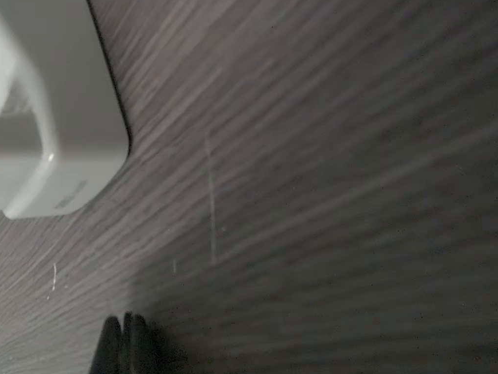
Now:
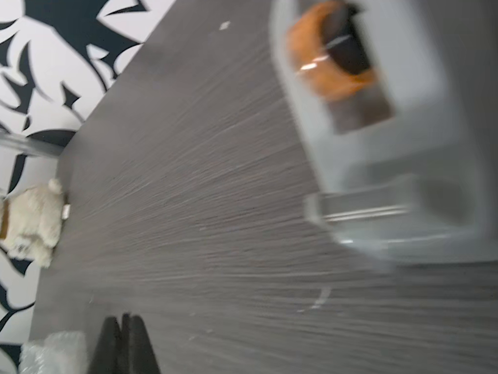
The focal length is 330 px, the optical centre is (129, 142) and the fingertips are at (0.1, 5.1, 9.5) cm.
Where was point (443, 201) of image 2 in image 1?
[14, 136]
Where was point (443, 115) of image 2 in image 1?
[2, 46]
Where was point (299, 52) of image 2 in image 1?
out of view
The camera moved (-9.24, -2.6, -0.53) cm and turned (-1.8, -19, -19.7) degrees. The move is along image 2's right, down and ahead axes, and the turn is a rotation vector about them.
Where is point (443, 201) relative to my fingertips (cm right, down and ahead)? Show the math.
Match in image 1: (14, 136)
Lens distortion: small
Without the rotation = (14, 136) rotated by (1.8, 19, 19.7) degrees = (136, 108)
Disparity in x = 136 − 443 = -307 px
Pixels from centre = 136 − 129 = 7 px
Depth = (focal length × move right − pixels from centre × move ahead) / disparity = (330 × (-9.24) − 7 × (-0.53)) / (-307) = (-3049.2 − (-3.71)) / (-307) = -3045.49 / (-307) = 9.9 cm
Right of the camera ≈ 9.5 cm
Down from the camera ≈ 1.6 cm
Offset = (right, down, depth) − fingertips = (9.5, 1.6, 9.9) − (0.1, 5.1, 9.5) = (9.4, -3.5, 0.4) cm
Would closing now pinch that exact spot? no
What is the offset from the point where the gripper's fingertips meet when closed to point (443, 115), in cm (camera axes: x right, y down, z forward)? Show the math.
Match in image 1: (2, 46)
Lens distortion: small
Without the rotation = (2, 46) rotated by (1.8, 19, 19.7) degrees = (154, 22)
Disparity in x = 154 − 443 = -289 px
Pixels from centre = 154 − 129 = 25 px
Depth = (focal length × move right − pixels from centre × move ahead) / disparity = (330 × (-9.24) − 25 × (-0.53)) / (-289) = (-3049.2 − (-13.25)) / (-289) = -3035.95 / (-289) = 10.5 cm
Right of the camera = (x − centre x) × depth / focal length = (443 − 129) × 10.5 / 330 = 10.0 cm
Down from the camera = (y − centre y) × depth / focal length = (115 − 142) × 10.5 / 330 = -0.9 cm
Offset = (right, down, depth) − fingertips = (10.0, -0.9, 10.5) − (0.1, 5.1, 9.5) = (9.9, -6.0, 1.0) cm
Would closing now pinch that exact spot? no
